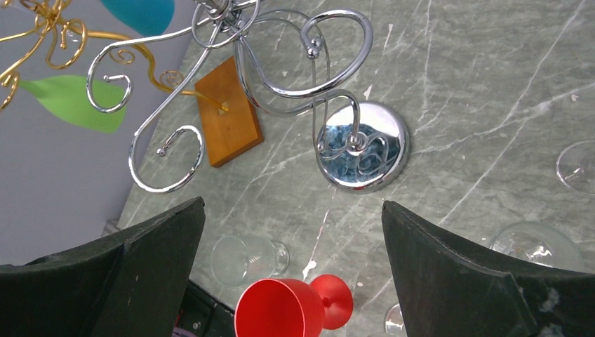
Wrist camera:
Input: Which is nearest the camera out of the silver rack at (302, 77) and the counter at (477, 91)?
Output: Checking the silver rack at (302, 77) against the counter at (477, 91), the one with less depth is the counter.
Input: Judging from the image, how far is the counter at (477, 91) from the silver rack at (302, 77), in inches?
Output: The distance separating the counter at (477, 91) and the silver rack at (302, 77) is roughly 11.5in.
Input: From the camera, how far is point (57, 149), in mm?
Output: Along the camera's viewing axis, point (57, 149) is 612mm out.
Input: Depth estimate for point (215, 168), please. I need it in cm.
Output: Point (215, 168) lies at roughly 61.5cm from the camera.
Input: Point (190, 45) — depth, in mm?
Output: Looking through the camera, point (190, 45) is about 758mm away.
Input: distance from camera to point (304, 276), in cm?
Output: Seen from the camera, point (304, 276) lies at a depth of 47.4cm.
